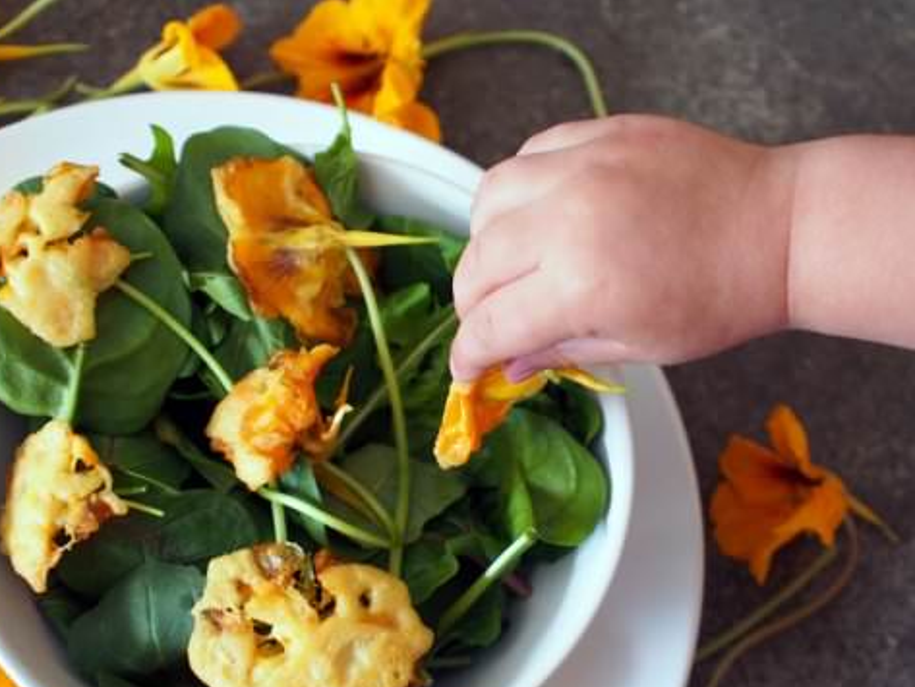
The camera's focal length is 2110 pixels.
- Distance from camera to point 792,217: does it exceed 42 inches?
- no
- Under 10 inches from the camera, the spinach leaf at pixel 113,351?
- no
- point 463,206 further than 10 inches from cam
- yes
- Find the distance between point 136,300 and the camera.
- 17.6 inches
